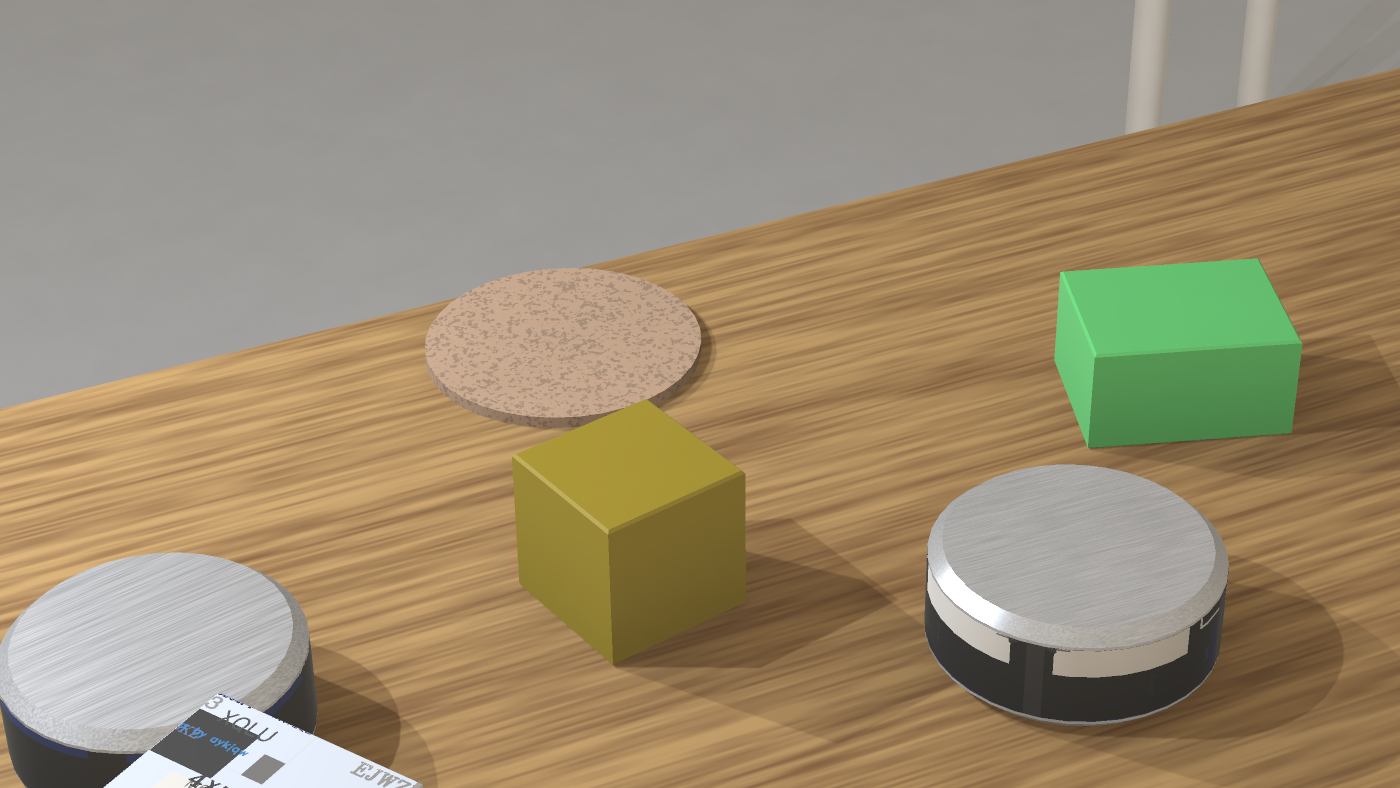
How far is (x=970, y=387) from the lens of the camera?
95.2cm

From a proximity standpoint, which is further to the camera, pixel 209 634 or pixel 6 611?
pixel 6 611

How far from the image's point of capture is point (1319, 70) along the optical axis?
2.82 metres

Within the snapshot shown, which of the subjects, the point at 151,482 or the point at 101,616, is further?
the point at 151,482

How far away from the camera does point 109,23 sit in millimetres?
2939

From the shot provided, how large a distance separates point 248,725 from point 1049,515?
25.8 cm

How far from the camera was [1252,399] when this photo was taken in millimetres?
918

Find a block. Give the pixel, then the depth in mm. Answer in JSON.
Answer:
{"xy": [630, 529], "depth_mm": 813}

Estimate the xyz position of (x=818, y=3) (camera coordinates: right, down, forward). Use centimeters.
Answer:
(12.1, -39.7, 295.6)

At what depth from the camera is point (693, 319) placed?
98.1cm

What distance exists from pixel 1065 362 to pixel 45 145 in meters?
1.94

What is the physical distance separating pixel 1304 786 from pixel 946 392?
0.21m

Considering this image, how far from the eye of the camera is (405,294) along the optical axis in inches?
98.44

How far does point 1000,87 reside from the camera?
280.1 cm

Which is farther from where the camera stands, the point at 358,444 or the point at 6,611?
the point at 358,444

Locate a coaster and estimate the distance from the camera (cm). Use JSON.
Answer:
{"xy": [562, 346], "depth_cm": 96.8}

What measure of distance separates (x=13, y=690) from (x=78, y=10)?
2283 mm

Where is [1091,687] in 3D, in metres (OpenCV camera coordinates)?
(0.107, 0.081, 0.798)

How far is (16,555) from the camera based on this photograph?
88.3cm
